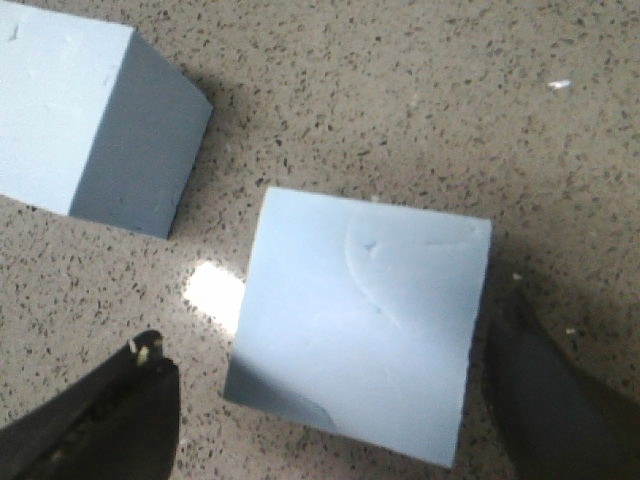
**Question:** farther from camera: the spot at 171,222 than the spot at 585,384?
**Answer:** yes

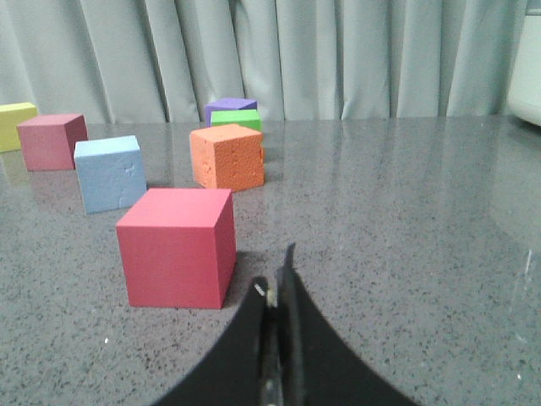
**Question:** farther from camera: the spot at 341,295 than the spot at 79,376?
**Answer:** yes

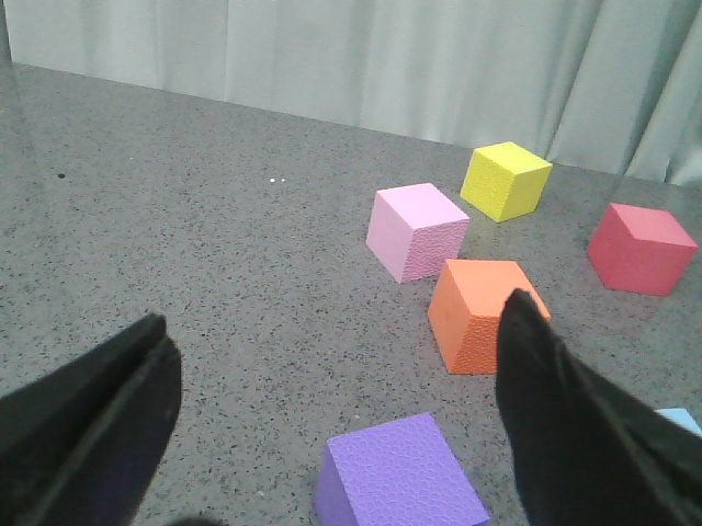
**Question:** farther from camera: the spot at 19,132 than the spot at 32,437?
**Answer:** yes

